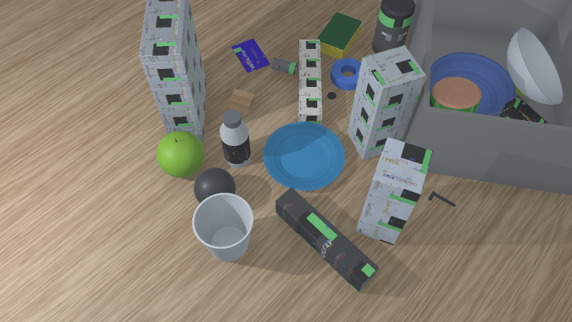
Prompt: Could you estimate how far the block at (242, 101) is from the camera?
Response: 89.8 centimeters

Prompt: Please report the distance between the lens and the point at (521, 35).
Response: 85.3 centimeters

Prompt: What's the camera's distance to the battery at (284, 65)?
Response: 95.3 centimeters

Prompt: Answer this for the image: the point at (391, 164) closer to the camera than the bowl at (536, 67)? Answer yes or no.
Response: yes

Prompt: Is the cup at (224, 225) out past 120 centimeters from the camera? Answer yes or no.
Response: no

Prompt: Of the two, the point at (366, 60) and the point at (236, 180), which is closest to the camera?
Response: the point at (366, 60)

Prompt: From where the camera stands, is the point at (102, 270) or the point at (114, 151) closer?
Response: the point at (102, 270)

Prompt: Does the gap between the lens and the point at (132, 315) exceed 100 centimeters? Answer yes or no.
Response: no

